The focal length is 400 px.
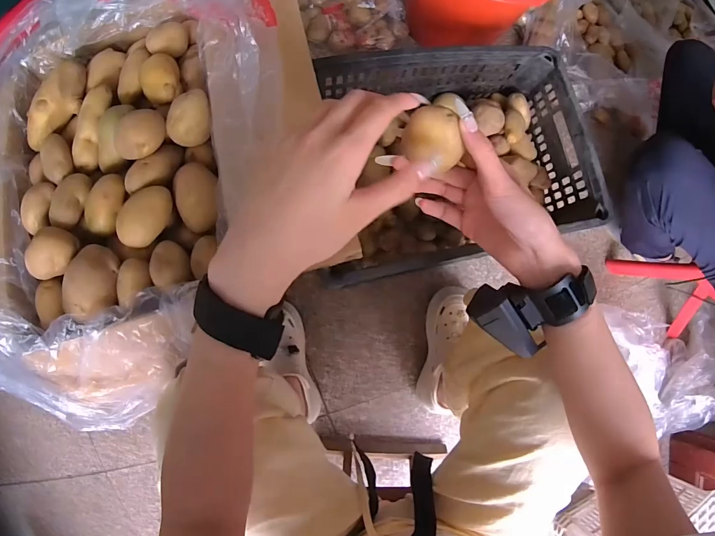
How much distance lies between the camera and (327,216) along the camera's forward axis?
0.226 metres

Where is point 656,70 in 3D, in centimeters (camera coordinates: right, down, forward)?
(94.8, -65.3, 90.4)

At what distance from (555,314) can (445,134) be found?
0.511 ft

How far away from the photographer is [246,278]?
0.221 meters

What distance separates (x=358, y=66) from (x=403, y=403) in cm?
63.9

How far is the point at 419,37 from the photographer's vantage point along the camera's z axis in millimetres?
786

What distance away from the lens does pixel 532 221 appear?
25.8cm

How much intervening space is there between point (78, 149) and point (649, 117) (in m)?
1.204

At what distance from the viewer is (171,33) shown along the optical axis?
38.0 cm

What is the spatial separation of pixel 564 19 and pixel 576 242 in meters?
0.557

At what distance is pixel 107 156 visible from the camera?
35.4cm

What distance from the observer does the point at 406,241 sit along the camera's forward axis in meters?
0.765

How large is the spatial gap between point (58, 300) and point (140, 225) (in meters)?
0.141

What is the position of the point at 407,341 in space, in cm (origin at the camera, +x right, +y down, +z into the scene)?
(9.8, 14.7, 78.9)

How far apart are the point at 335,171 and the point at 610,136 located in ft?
3.362

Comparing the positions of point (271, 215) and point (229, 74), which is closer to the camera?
point (271, 215)

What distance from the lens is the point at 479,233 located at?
31.5 centimetres

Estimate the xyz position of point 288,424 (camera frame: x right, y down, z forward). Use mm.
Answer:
(-71, 154, 372)

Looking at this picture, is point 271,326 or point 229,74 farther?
point 229,74

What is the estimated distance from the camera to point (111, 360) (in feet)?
1.157
